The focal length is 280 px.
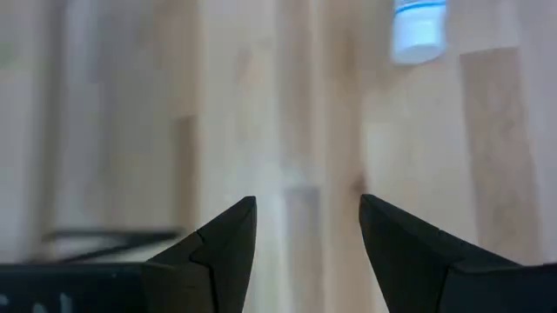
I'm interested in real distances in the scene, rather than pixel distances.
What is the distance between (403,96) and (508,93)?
0.280 ft

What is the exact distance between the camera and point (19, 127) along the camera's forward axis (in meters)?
0.37

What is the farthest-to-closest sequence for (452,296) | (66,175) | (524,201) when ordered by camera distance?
(66,175), (524,201), (452,296)

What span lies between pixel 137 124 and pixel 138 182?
0.222ft

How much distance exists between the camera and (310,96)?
0.28 metres

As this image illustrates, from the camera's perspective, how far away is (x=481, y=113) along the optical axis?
244mm

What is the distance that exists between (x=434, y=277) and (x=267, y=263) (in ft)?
0.77

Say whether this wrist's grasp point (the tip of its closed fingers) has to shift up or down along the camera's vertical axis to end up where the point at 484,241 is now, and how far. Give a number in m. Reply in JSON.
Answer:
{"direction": "down", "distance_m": 0.050}

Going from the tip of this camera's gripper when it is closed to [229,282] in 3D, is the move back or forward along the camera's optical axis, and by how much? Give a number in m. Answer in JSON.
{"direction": "back", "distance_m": 0.038}

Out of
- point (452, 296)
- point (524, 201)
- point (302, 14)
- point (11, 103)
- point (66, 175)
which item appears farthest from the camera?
point (11, 103)

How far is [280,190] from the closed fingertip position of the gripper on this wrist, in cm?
17.2

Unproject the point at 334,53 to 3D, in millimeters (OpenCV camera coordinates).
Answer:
(54, -107, 282)

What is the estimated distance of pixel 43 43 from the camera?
1.242ft

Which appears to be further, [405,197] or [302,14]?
[302,14]

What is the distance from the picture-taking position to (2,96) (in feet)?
1.27

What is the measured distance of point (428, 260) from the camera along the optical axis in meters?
0.06

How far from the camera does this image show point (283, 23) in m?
0.30

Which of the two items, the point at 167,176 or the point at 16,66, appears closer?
the point at 167,176

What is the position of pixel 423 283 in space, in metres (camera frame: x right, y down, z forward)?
(0.033, 0.029, 0.066)

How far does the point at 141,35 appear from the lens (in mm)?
342

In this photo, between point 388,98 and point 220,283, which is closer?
point 220,283

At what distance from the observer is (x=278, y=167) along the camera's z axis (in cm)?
28.4

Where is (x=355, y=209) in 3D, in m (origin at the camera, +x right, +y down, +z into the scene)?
(0.069, 0.047, 0.262)

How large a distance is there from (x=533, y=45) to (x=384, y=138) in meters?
0.15

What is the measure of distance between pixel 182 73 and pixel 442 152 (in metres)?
0.28

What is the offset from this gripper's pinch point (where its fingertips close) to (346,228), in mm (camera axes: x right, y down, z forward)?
(51, 45, 153)

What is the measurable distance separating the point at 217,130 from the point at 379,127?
6.56 inches
